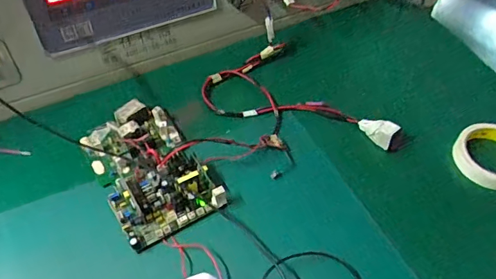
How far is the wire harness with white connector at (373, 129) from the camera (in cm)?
60.7
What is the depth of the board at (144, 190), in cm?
54.7
